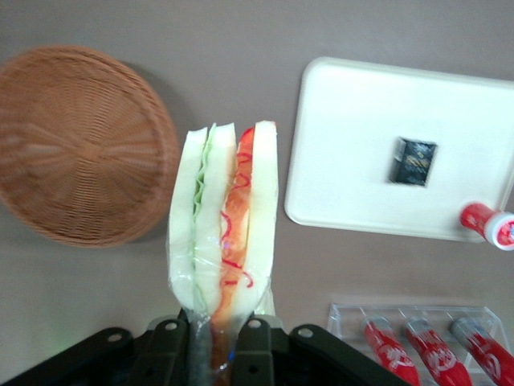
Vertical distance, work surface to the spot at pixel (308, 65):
0 inches
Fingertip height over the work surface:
14 inches
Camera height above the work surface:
20 inches
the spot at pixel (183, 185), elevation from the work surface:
15 inches
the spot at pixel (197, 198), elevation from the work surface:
15 inches
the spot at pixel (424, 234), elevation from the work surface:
0 inches
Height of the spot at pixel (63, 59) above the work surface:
2 inches
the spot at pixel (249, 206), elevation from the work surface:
15 inches
